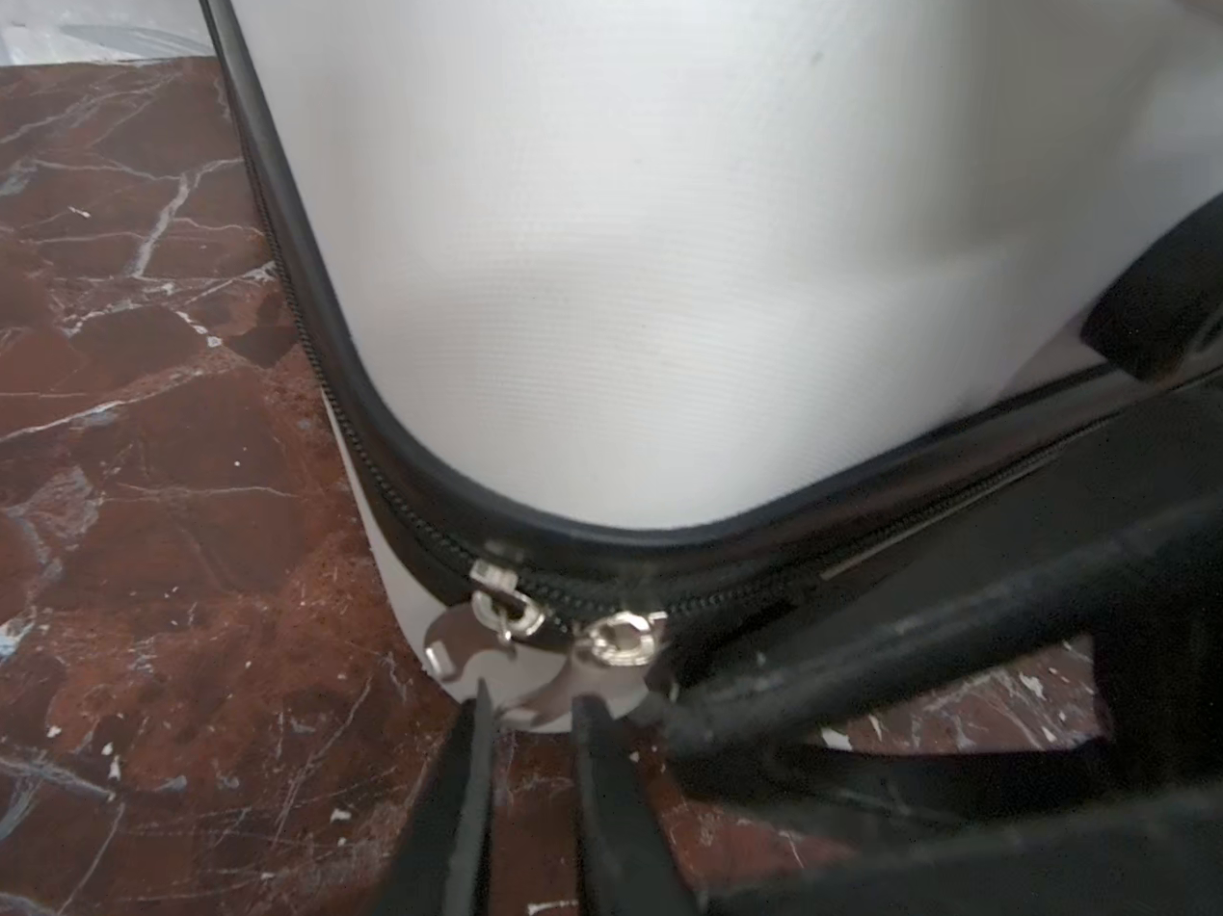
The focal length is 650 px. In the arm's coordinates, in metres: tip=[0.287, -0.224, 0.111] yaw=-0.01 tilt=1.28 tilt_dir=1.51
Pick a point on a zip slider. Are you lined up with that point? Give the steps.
Zip slider: at (502, 617)
Spot straight below the gripper: (463, 893)
Error right in the picture ≈ -0.005 m (measured parallel to the ground, though from here the point appears right of the landing spot)
Error up in the picture ≈ 0.016 m
Picture right, in the arm's axes = (cos(yaw), sin(yaw)) = (cos(-0.01), sin(-0.01)) = (1.000, -0.010)
Picture up, in the arm's axes = (-sin(yaw), cos(yaw)) = (0.010, 1.000)
Move = error right × picture right + error up × picture up = -0.005 × (1.000, -0.010) + 0.016 × (0.010, 1.000) = (-0.005, 0.016) m
Goal = tip + move = (0.287, -0.224) + (-0.005, 0.016) = (0.282, -0.208) m
Length of the move = √((-0.005)² + 0.016²) = 0.017 m
Lined up (within 0.02 m)? 0.017 < 0.02, so yes
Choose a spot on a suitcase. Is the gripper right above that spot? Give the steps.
Suitcase: at (727, 104)
Spot straight below the gripper: (463, 893)
Error right in the picture ≈ 0.007 m
Error up in the picture ≈ 0.029 m
Picture right, in the arm's axes = (cos(yaw), sin(yaw)) = (cos(-0.01), sin(-0.01)) = (1.000, -0.010)
Picture up, in the arm's axes = (-sin(yaw), cos(yaw)) = (0.010, 1.000)
Move = error right × picture right + error up × picture up = 0.007 × (1.000, -0.010) + 0.029 × (0.010, 1.000) = (0.007, 0.029) m
Goal = tip + move = (0.287, -0.224) + (0.007, 0.029) = (0.294, -0.195) m
Length of the move = √(0.007² + 0.029²) = 0.030 m
Lined up (within 0.02 m)? 0.030 ≥ 0.02, so no
